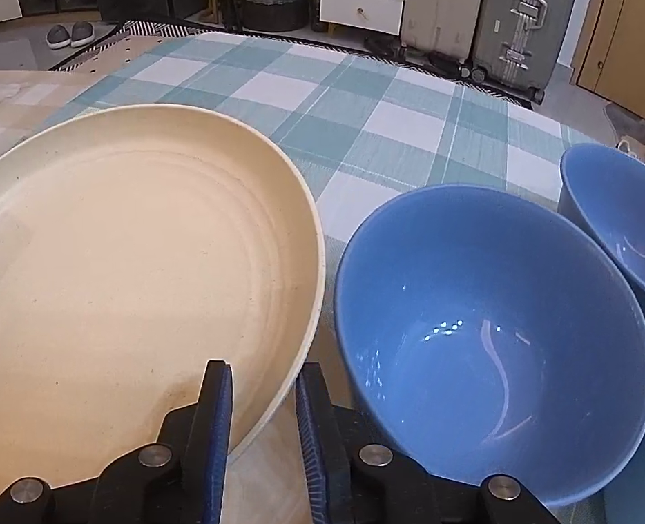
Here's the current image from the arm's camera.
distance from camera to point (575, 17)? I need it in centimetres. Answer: 162.3 cm.
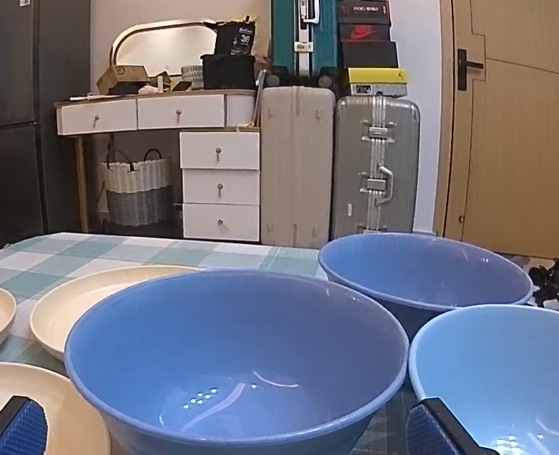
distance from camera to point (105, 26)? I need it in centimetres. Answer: 227.2 cm.
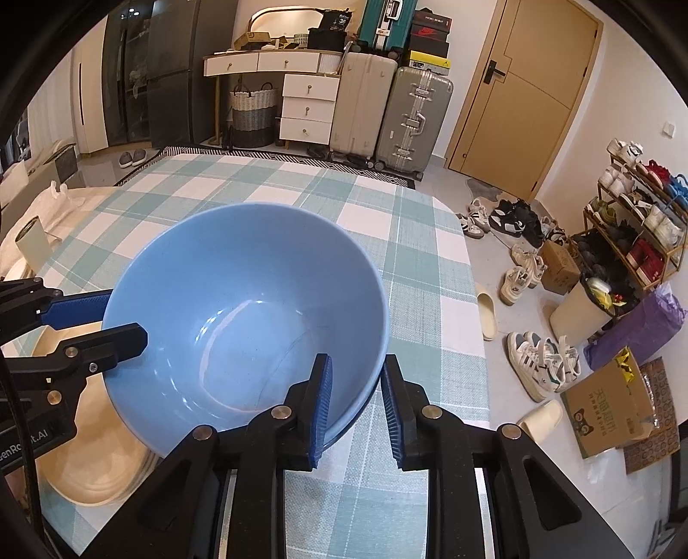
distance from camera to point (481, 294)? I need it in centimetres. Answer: 95.3 cm.
